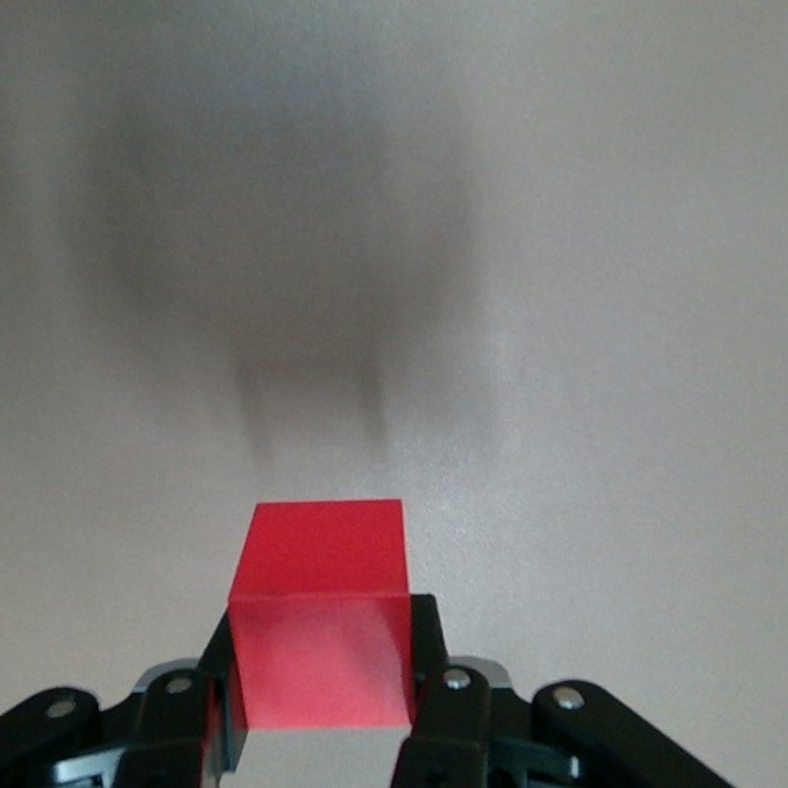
distance from camera to the red cube? 13 cm
Jaw opening for the red cube? 4 cm
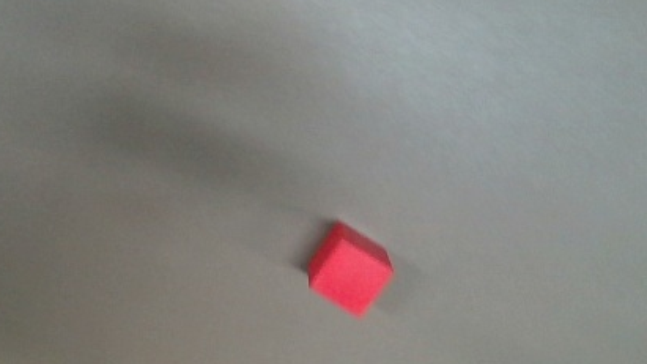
distance from camera to the red cube? 35 cm
